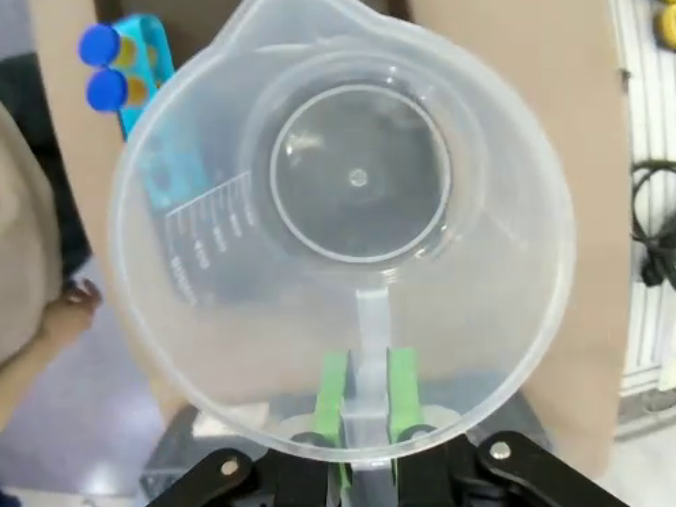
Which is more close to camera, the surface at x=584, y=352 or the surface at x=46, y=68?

surface at x=46, y=68

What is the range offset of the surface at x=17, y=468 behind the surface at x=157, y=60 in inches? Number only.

62.9

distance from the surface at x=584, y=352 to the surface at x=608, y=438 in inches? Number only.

6.8

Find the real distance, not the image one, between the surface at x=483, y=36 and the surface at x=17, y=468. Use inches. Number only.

107.3

